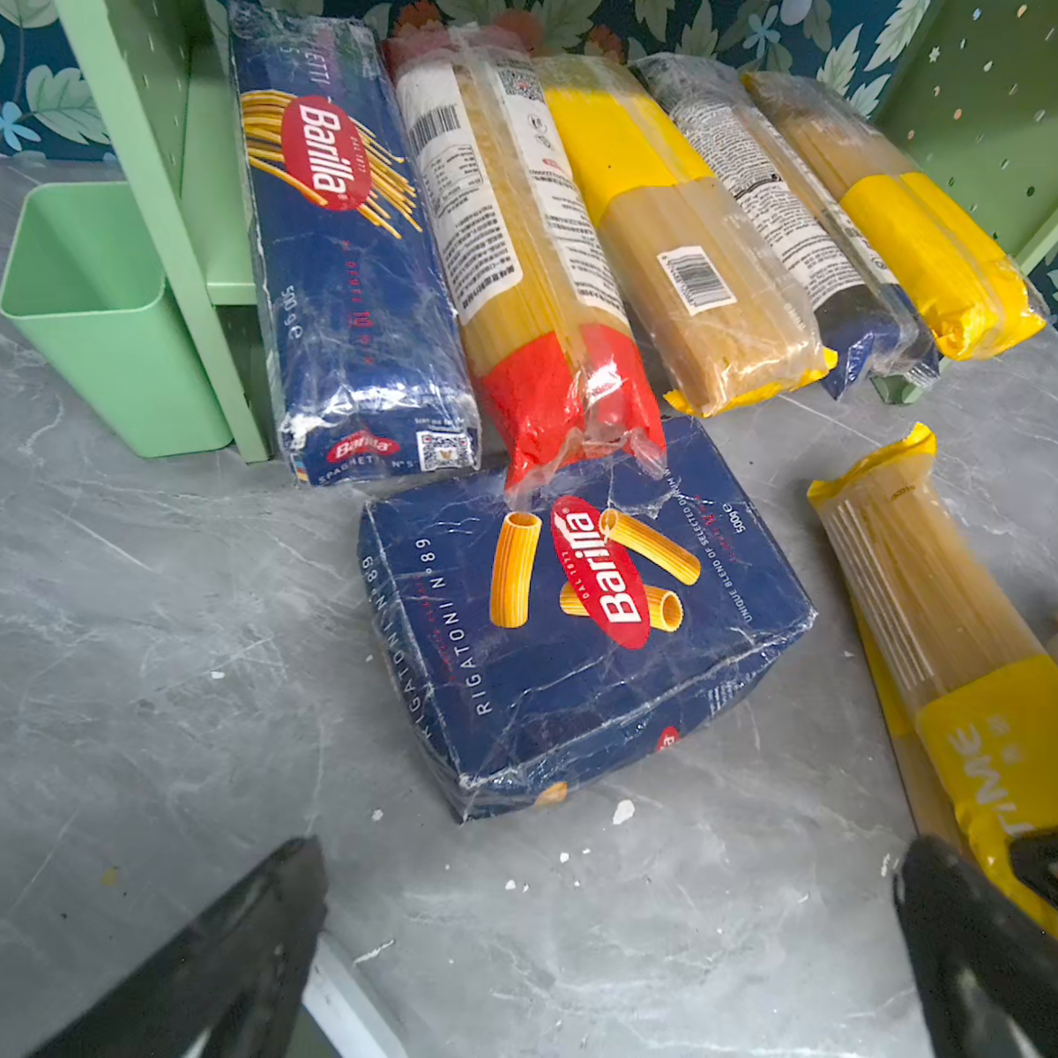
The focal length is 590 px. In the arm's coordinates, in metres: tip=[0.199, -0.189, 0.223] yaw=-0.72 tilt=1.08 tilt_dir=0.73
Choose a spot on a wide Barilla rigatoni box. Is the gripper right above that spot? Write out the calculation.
Wide Barilla rigatoni box: at (584, 614)
Spot straight below the gripper: (503, 939)
Error right in the picture ≈ 0.020 m
Error up in the picture ≈ 0.121 m
Picture right, in the arm's axes = (cos(yaw), sin(yaw)) = (cos(-0.72), sin(-0.72)) = (0.752, -0.659)
Picture up, in the arm's axes = (-sin(yaw), cos(yaw)) = (0.659, 0.752)
Move = error right * picture right + error up * picture up = 0.020 * (0.752, -0.659) + 0.121 * (0.659, 0.752) = (0.095, 0.078) m
Target = tip + move = (0.199, -0.189) + (0.095, 0.078) = (0.294, -0.111) m
Distance to move = sqrt(0.095^2 + 0.078^2) = 0.123 m
Lined up (within 0.02 m)? 0.123 >= 0.02, so no
